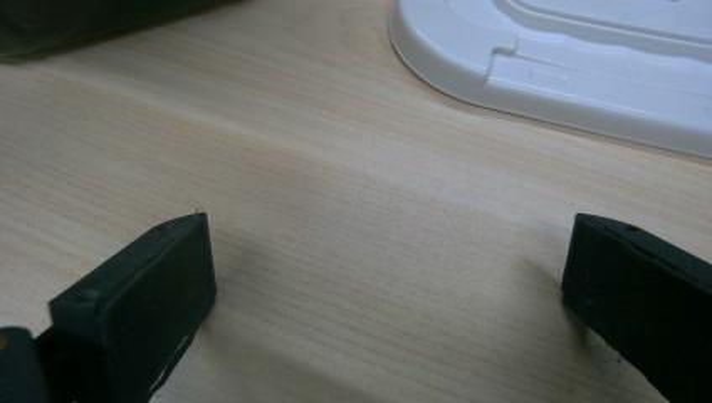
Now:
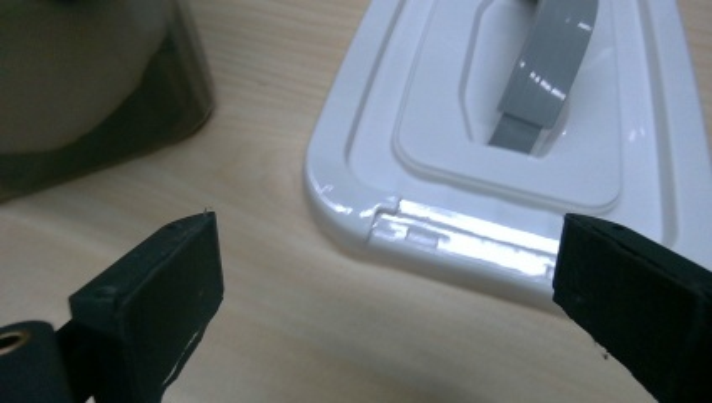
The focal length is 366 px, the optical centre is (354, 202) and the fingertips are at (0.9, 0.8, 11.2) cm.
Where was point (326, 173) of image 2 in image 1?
[426, 16]
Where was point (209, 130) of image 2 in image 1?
out of view
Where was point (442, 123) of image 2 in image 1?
out of view
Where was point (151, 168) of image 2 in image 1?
[212, 26]
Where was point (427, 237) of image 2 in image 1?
[552, 78]
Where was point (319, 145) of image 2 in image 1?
out of view
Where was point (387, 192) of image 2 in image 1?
[502, 31]
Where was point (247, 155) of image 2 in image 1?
[322, 13]
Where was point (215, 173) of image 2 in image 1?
[287, 31]
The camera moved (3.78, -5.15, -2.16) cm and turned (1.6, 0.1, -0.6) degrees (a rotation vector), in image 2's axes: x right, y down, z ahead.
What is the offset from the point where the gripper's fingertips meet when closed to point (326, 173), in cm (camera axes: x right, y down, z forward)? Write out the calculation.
In image 1: (426, 16)
Lens distortion: small
Without the rotation = (426, 16) rotated by (-1.6, -0.1, 0.6) degrees = (426, 29)
Shift in y = 29 - 173 = -144 px
Pixels from centre = 29 - 202 = -173 px
Depth = (focal length * move down - pixels from centre * move ahead) / shift = (366 * (-5.15) - (-173) * (-2.16)) / (-144) = (-1884.9 - 373.68) / (-144) = -2258.58 / (-144) = 15.7 cm
Right of the camera = (x - centre x) * depth / focal length = (326 - 354) * 15.7 / 366 = -1.2 cm
Down from the camera = (y - centre y) * depth / focal length = (173 - 202) * 15.7 / 366 = -1.2 cm
Offset = (right, down, depth) - fingertips = (-1.2, -1.2, 15.7) - (0.9, 0.8, 11.2) = (-2.1, -2.0, 4.5) cm
Between the fingers? no
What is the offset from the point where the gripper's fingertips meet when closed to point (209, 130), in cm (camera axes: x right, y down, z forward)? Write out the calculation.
In image 1: out of view, so can't triangulate
Depth by eye ≈ 18.0 cm
Right of the camera = (x - centre x) * depth / focal length = (209 - 354) * 18.0 / 366 = -7.1 cm
Down from the camera = (y - centre y) * depth / focal length = (130 - 202) * 18.0 / 366 = -3.5 cm
Offset = (right, down, depth) - fingertips = (-7.1, -3.5, 18.0) - (0.9, 0.8, 11.2) = (-8.0, -4.3, 6.8) cm
Between the fingers? no
